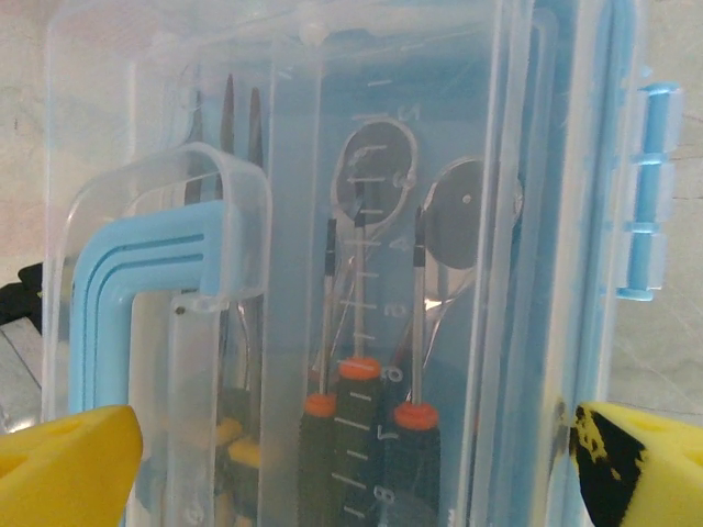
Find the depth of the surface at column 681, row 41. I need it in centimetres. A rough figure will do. I'd say 15 centimetres.
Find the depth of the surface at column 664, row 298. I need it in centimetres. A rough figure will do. I'd say 15 centimetres.
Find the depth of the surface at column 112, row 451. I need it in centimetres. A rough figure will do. I'd say 8 centimetres.
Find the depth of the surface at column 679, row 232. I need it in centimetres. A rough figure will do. I'd say 15 centimetres.
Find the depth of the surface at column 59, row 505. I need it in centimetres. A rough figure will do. I'd say 7 centimetres.
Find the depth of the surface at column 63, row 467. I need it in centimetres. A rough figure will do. I'd say 7 centimetres.
